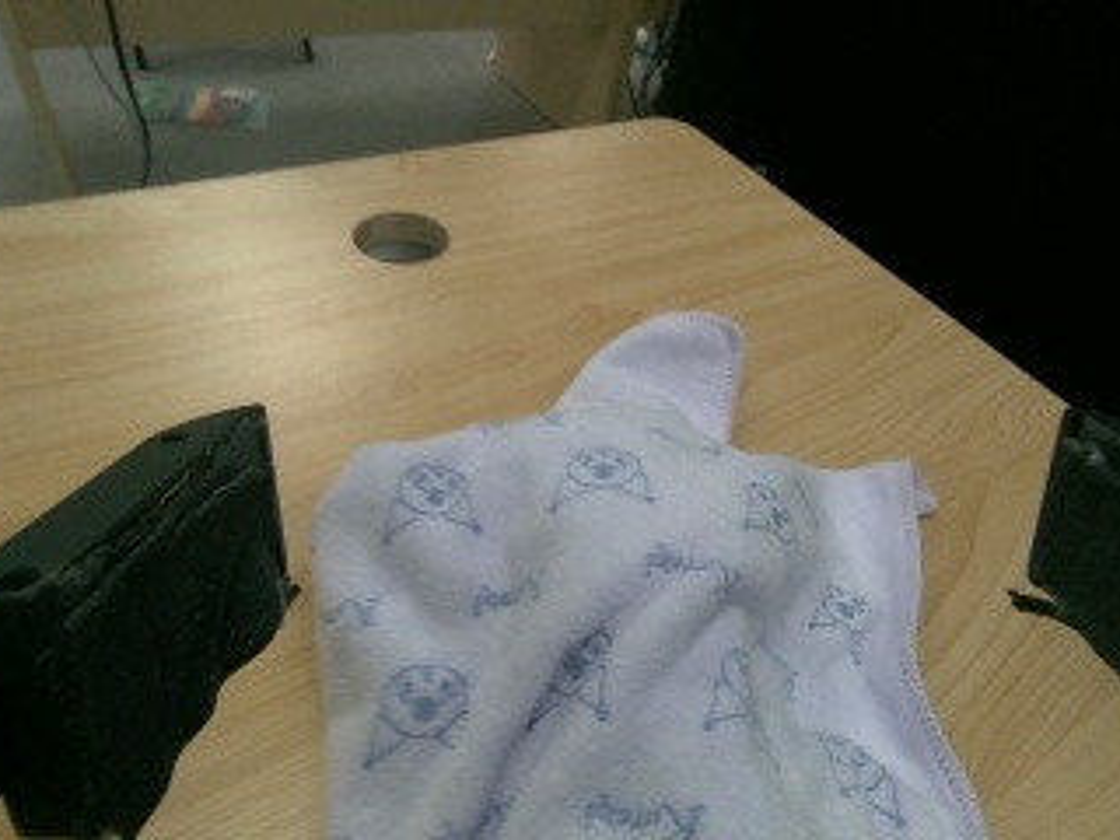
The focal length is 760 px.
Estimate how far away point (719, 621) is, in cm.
19.0
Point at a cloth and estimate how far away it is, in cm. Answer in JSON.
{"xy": [617, 593], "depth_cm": 18.9}
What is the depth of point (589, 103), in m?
1.873
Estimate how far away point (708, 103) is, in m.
1.372
